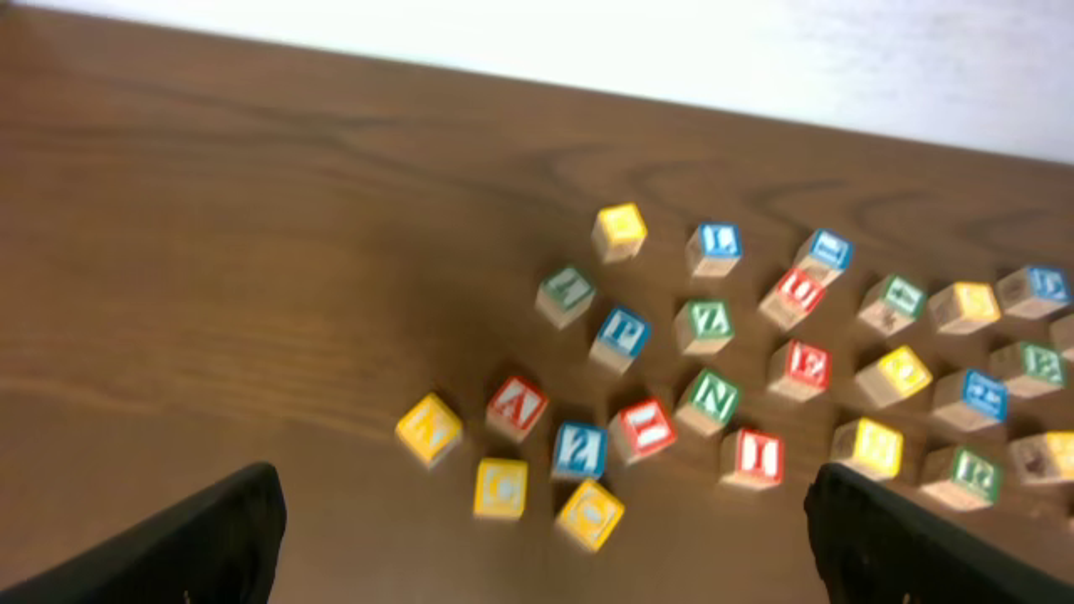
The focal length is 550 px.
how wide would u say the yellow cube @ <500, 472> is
0.029m, roughly.
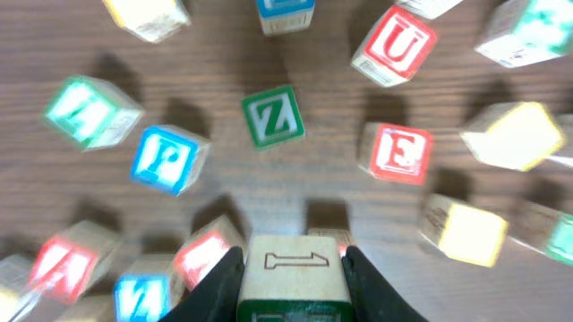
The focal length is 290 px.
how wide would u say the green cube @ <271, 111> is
0.029m, roughly.
